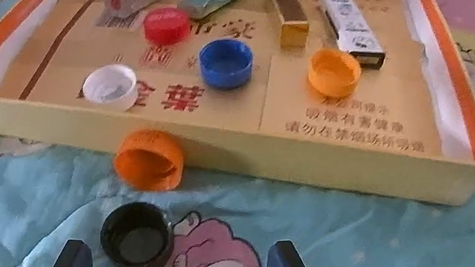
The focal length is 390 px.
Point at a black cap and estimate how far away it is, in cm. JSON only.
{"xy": [135, 237], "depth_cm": 15.7}
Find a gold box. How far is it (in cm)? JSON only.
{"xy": [293, 12], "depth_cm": 22.3}
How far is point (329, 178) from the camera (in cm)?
16.1
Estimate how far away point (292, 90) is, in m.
0.21
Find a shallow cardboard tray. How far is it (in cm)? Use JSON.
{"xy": [464, 183], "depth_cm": 13.8}
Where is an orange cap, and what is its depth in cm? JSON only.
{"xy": [149, 160], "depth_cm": 17.4}
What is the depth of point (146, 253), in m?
0.15
